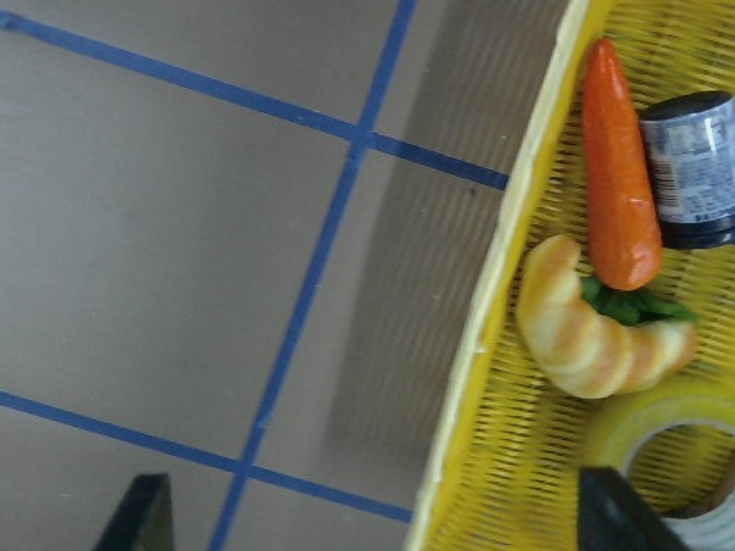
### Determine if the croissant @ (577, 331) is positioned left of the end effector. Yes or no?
No.

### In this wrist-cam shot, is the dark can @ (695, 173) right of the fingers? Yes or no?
Yes.

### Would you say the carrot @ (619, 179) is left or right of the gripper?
I'd say right.

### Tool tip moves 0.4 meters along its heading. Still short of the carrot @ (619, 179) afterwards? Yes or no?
No.

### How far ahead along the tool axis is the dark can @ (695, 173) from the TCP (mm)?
The dark can @ (695, 173): 210 millimeters.

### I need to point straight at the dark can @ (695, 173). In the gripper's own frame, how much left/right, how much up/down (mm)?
You'd move 189 millimeters to the right and 73 millimeters up.

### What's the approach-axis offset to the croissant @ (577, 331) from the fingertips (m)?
I'd say 0.225 meters.

